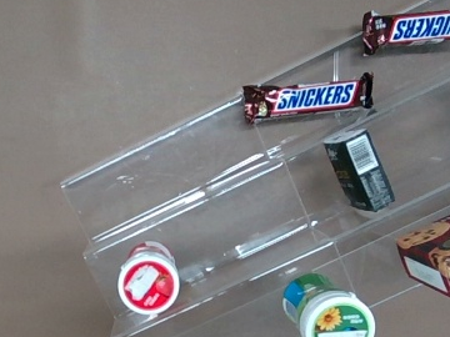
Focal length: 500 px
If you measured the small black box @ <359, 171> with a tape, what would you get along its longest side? My estimate is 3.1 inches.
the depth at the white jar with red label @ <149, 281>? The white jar with red label @ <149, 281> sits about 16.0 inches away.
